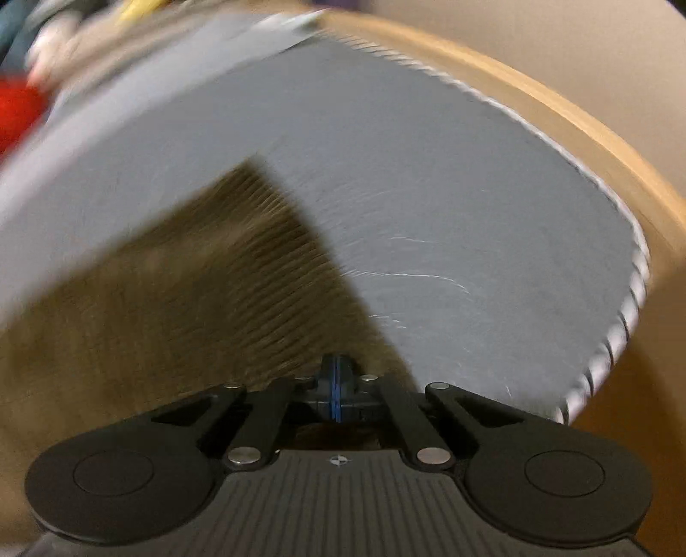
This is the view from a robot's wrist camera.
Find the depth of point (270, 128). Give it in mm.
Around 361 millimeters

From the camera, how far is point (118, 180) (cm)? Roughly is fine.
Around 34 centimeters

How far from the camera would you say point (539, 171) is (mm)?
Around 305 millimeters

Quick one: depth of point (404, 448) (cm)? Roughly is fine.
Around 6 centimeters

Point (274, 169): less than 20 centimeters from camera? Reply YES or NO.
NO

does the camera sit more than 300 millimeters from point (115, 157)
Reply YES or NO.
YES

